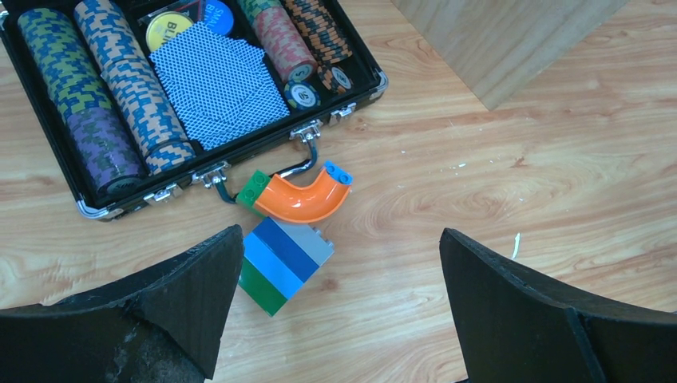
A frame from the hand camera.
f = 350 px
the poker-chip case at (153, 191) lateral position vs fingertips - 15.7 centimeters to the left
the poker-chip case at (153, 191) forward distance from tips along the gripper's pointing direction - 10.0 centimeters
